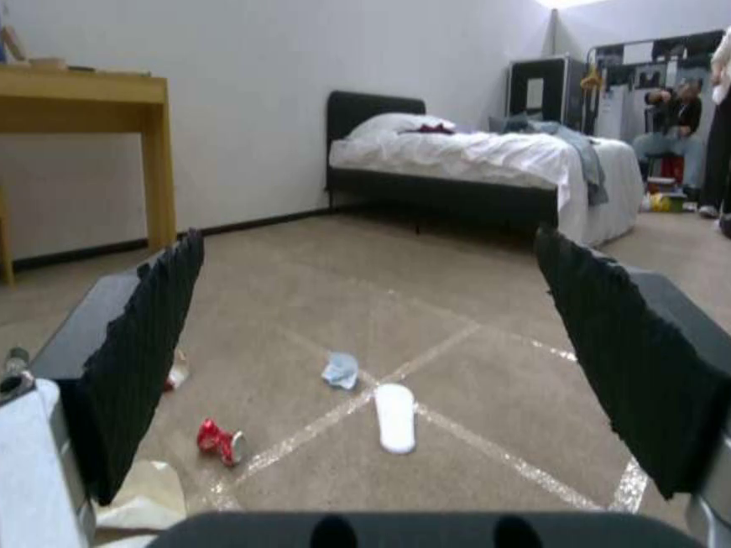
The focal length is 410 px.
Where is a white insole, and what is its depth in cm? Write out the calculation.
Position in the image: (393, 398)
Edges: (378, 419), (413, 418)
Span in pixels = √((413 − 378)² + (419 − 418)²) = 35 px
Real span ≈ 9.4 cm
Distance = focal length × real span ÷ span in pixels = 410 × 9.4 ÷ 35 = 110.1 cm
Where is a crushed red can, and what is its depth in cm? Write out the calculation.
Position in the image: (213, 441)
Edges: (198, 433), (243, 453)
Span in pixels = √((243 − 198)² + (453 − 433)²) = 49 px
Real span ≈ 11.6 cm
Distance = focal length × real span ÷ span in pixels = 410 × 11.6 ÷ 49 = 97.1 cm
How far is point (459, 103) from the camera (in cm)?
514.1
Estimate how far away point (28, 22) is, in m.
2.156
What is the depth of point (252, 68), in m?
3.106
